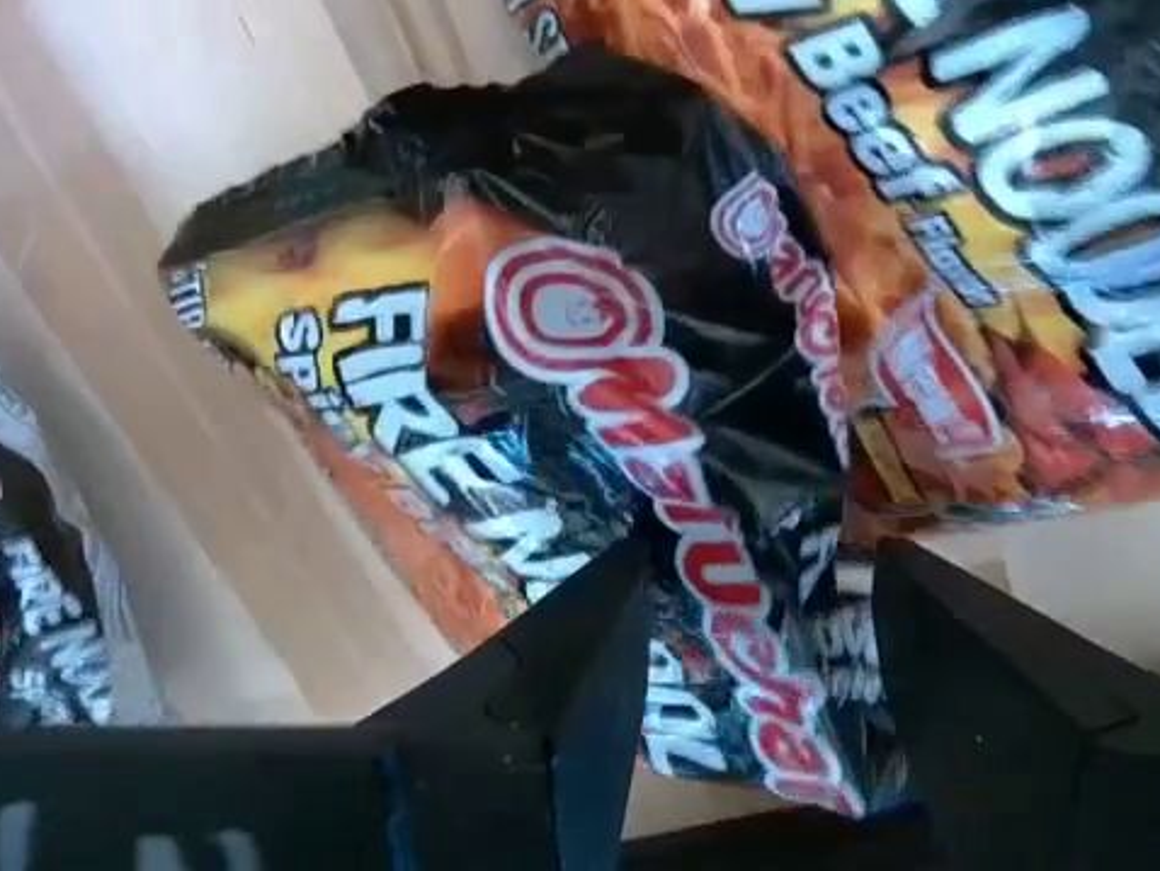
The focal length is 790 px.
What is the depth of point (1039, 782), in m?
0.064
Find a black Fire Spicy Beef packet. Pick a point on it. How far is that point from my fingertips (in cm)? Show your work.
Where the fingertips would meet: pixel (767, 573), depth ~ 10.9 cm
Black Fire Spicy Beef packet: pixel (522, 285), depth ~ 9.3 cm
Ahead = object depth - fingertip depth = 9.3 - 10.9 = -1.6 cm
Right of the fingertips ~ -3.1 cm
Down from the fingertips ~ -3.7 cm
Straight-line distance = sqrt(ahead**2 + right**2 + down**2) = sqrt((-1.6)**2 + (-3.1)**2 + (-3.7)**2) = 5.1 cm
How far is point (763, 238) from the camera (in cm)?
9.3
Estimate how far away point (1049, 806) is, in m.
0.062
